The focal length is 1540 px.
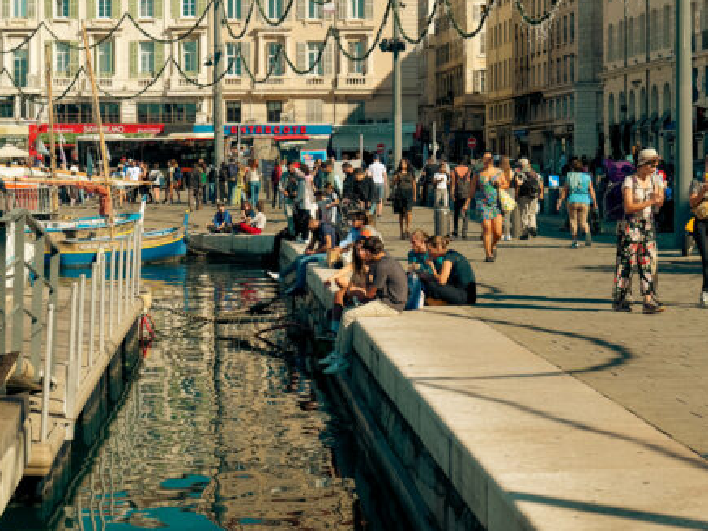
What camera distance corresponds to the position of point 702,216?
49.9 feet

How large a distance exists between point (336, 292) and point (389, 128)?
201 ft

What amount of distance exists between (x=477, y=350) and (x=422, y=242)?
4.36m

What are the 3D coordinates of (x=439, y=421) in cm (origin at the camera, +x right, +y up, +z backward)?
(49, -88, -873)

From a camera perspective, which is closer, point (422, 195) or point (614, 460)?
point (614, 460)

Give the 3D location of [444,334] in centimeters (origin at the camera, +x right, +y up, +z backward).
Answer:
(77, -58, -1304)

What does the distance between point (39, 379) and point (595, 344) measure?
4459 mm

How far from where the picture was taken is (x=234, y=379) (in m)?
16.4

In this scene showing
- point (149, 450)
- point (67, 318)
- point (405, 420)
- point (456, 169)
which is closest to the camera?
point (405, 420)

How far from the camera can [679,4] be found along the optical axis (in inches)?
887

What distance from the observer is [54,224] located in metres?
31.8

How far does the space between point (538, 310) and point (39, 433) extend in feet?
21.4

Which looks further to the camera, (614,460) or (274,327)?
(274,327)

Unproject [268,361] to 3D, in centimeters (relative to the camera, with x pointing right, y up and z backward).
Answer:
(-100, -112, -1791)

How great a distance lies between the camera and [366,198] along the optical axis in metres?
30.2

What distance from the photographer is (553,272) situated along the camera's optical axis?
20.2 meters

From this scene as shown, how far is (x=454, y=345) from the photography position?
12218 millimetres

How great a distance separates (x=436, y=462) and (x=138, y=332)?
438 inches

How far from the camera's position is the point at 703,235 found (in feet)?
50.4

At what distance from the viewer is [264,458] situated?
1209 centimetres

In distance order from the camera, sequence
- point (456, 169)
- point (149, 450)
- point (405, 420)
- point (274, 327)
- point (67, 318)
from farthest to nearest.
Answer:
1. point (456, 169)
2. point (274, 327)
3. point (67, 318)
4. point (149, 450)
5. point (405, 420)

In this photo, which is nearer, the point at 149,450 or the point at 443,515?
the point at 443,515

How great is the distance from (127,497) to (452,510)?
3.31m
